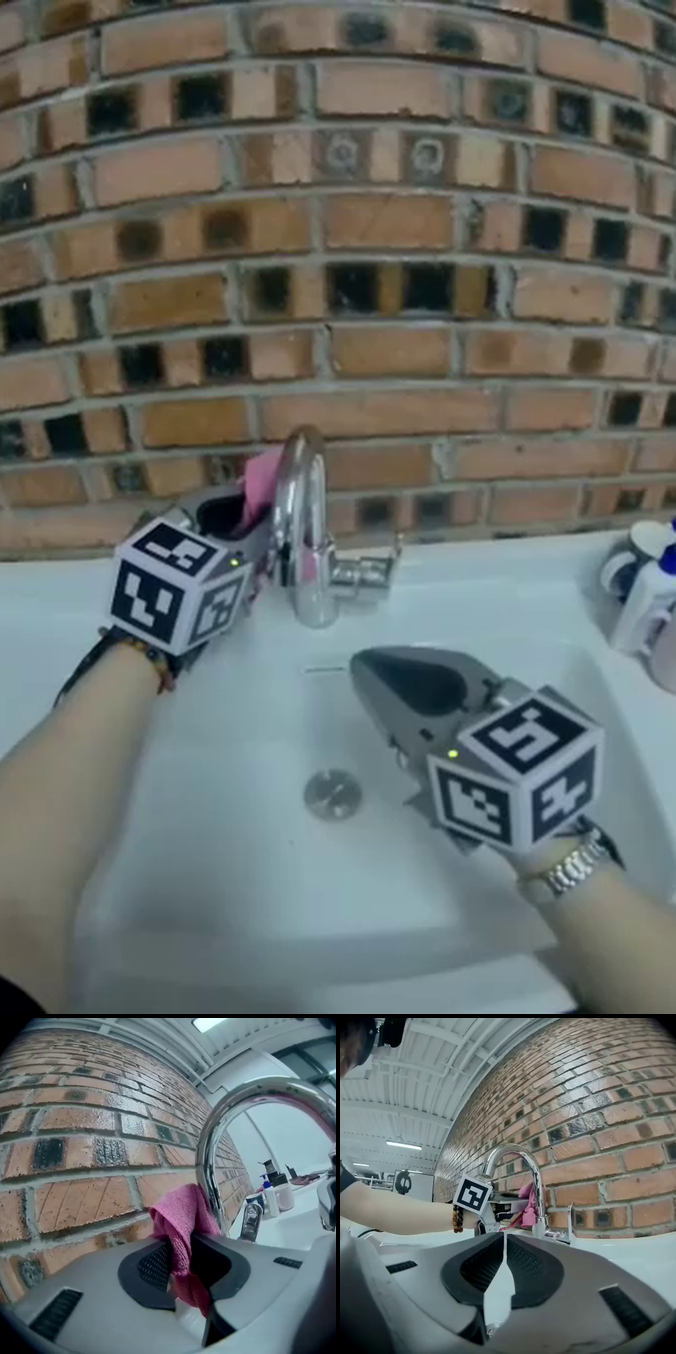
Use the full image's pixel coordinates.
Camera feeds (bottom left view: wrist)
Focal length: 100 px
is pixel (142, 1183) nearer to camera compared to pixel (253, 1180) Yep
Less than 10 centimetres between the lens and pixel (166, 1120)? Nope
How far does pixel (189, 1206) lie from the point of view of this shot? ~10.2 centimetres
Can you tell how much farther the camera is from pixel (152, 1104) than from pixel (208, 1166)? ~12.5 centimetres
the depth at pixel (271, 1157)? ~80.9 centimetres
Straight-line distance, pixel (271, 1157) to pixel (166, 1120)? ~140.6 centimetres
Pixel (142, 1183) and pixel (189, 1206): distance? ~7.6 centimetres
